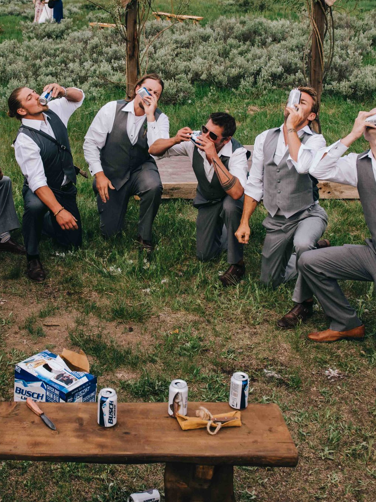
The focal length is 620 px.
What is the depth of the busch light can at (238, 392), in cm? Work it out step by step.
Edge pixels: (240, 371), (237, 409)
Actual size ≈ 19.7 cm
Apparent size = √((240 − 237)² + (409 − 371)²) = 38 px
Distance = focal length × actual size / apparent size = 620 × 19.7 / 38 = 321.4 cm
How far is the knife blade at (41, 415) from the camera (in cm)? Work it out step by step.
Edge pixels: (26, 398), (56, 429)
Actual size ≈ 22.2 cm
Apparent size = √((56 − 26)² + (429 − 398)²) = 43 px
Distance = focal length × actual size / apparent size = 620 × 22.2 / 43 = 320.1 cm
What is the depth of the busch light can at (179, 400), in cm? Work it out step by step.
Edge pixels: (175, 379), (173, 416)
Actual size ≈ 18.9 cm
Apparent size = √((175 − 173)² + (416 − 379)²) = 37 px
Distance = focal length × actual size / apparent size = 620 × 18.9 / 37 = 316.7 cm
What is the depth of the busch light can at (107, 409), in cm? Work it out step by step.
Edge pixels: (107, 387), (106, 427)
Actual size ≈ 19.7 cm
Apparent size = √((107 − 106)² + (427 − 387)²) = 40 px
Distance = focal length × actual size / apparent size = 620 × 19.7 / 40 = 305.4 cm
